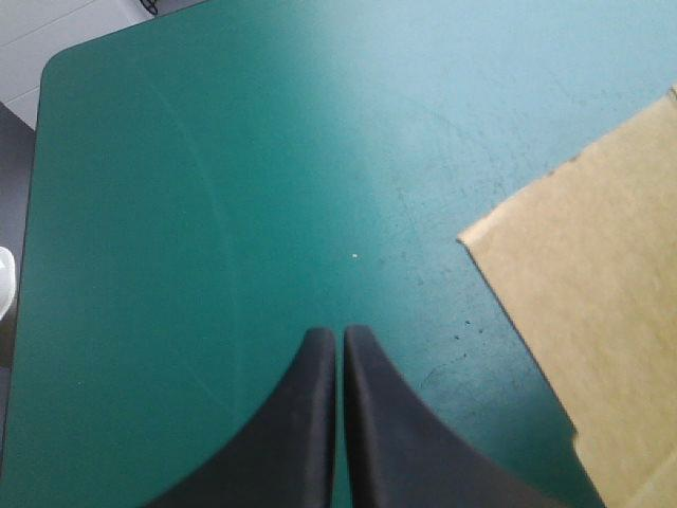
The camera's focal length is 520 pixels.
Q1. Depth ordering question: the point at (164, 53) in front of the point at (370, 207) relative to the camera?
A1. no

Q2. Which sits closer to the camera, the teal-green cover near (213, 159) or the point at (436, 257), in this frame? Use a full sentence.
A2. Of the point at (436, 257) and the teal-green cover near (213, 159), the one nearer the lens is the point at (436, 257).

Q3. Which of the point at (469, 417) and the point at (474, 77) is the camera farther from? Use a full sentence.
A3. Given the point at (469, 417) and the point at (474, 77), the farther one from the lens is the point at (474, 77).

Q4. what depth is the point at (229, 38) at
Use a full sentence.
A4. Relative to the camera, the point at (229, 38) sits at a depth of 55.9 cm.

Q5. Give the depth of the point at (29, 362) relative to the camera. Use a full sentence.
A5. The camera is separated from the point at (29, 362) by 44.2 cm.

